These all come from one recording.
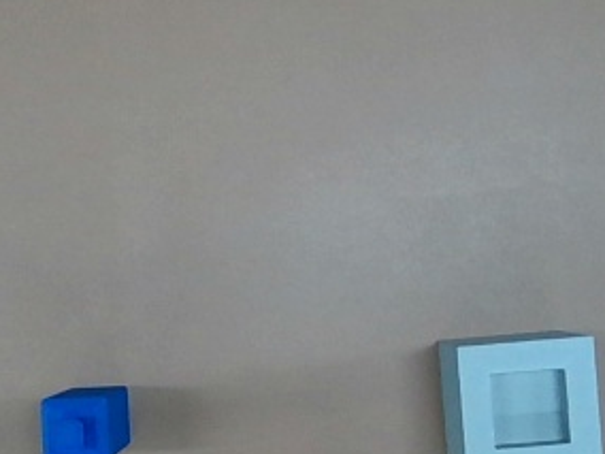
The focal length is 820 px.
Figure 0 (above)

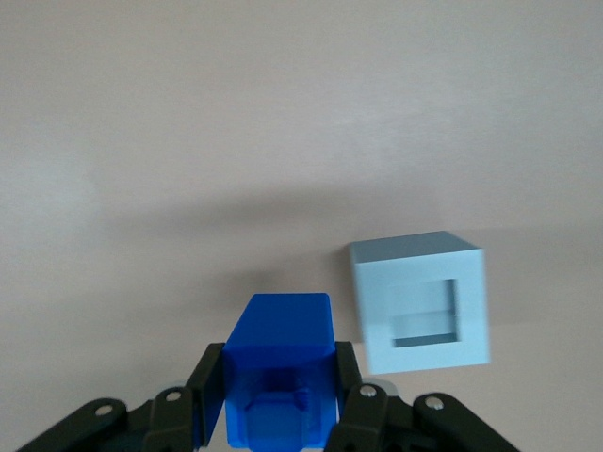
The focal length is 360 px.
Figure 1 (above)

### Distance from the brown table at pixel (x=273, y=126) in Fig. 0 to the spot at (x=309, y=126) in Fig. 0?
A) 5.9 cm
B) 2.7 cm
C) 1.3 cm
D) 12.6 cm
B

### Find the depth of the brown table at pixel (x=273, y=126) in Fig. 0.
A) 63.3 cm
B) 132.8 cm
A

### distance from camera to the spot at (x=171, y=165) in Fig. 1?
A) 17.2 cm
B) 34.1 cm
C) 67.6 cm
B

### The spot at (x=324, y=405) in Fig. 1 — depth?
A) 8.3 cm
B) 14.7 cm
B

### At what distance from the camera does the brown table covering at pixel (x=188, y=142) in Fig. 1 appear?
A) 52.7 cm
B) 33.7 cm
B

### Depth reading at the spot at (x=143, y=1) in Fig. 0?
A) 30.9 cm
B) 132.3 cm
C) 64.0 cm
C

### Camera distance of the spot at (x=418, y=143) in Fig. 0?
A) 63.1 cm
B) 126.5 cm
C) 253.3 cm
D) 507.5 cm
A

